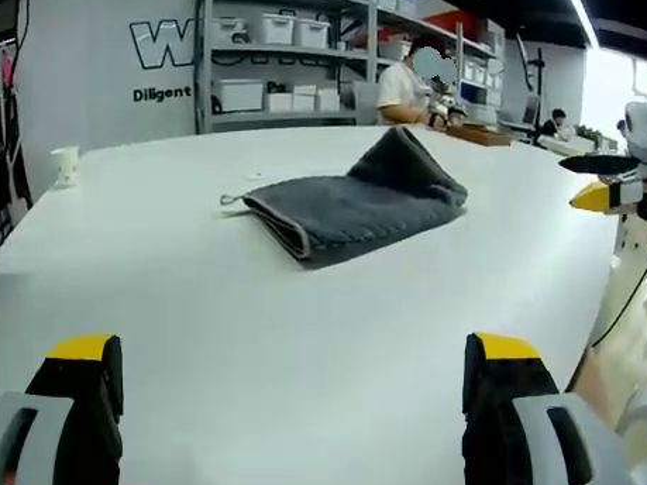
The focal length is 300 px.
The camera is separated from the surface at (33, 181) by 1625mm.
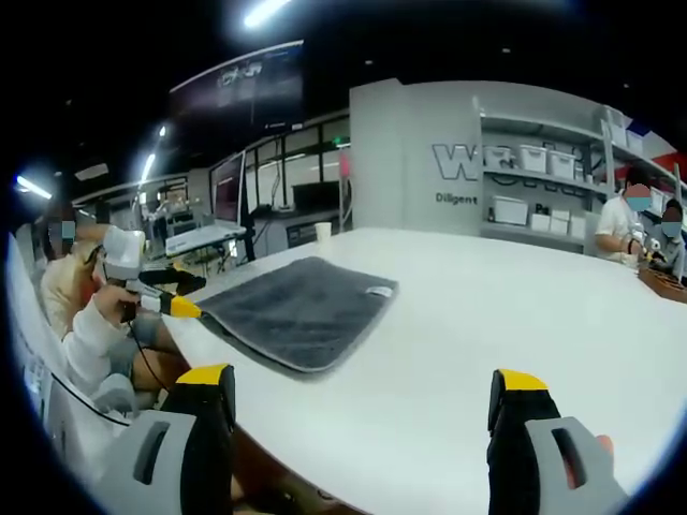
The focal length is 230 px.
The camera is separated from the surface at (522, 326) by 319mm.
